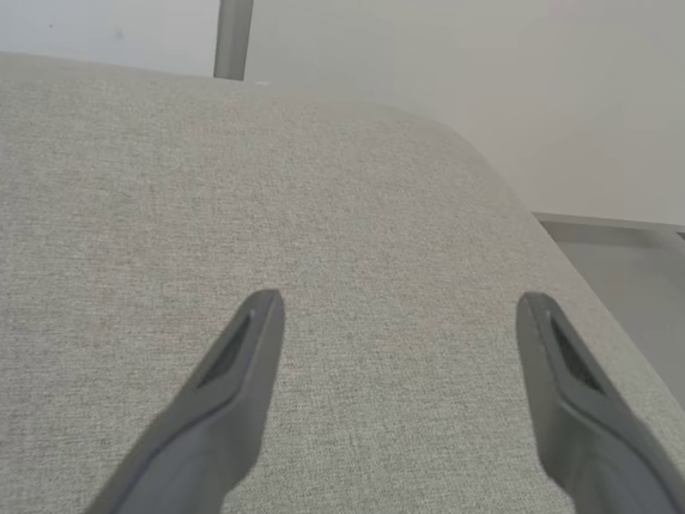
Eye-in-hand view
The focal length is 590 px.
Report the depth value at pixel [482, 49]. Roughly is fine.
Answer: The camera is separated from pixel [482, 49] by 0.72 m.
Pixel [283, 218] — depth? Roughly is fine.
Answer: The z-distance from the camera to pixel [283, 218] is 0.33 m.
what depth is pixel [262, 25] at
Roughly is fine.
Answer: From the lens, pixel [262, 25] is about 0.66 m away.
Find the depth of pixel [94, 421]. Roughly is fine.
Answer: The camera depth at pixel [94, 421] is 0.22 m.
